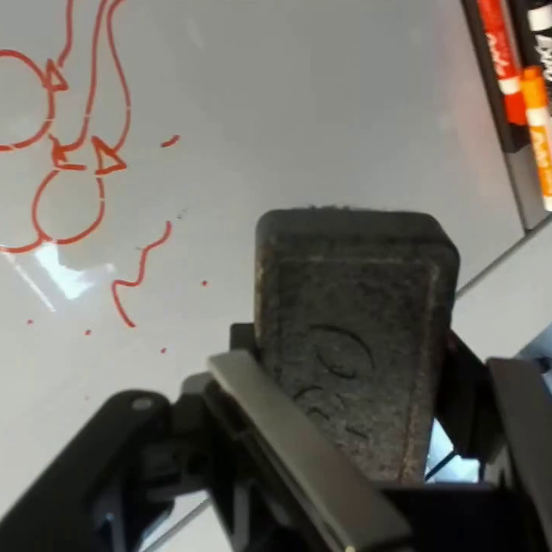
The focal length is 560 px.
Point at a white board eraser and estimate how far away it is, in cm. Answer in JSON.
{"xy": [360, 299], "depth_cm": 13.6}
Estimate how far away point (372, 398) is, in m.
0.147
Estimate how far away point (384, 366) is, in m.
0.143
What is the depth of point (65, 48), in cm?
31.1
